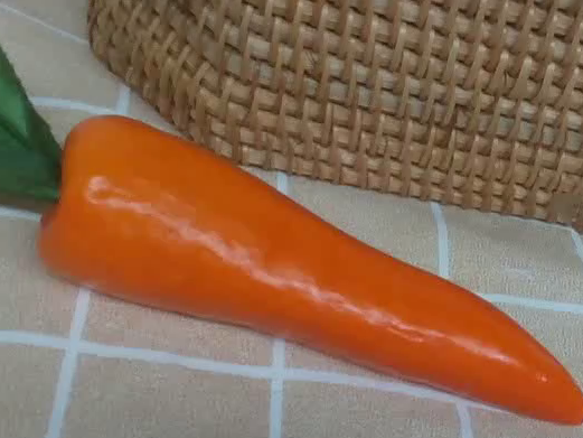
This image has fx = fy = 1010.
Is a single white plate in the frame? no
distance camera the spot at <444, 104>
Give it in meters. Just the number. 0.278
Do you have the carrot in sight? yes
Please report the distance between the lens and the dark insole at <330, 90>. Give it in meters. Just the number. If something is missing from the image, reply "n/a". n/a
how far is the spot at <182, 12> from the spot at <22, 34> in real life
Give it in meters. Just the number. 0.063
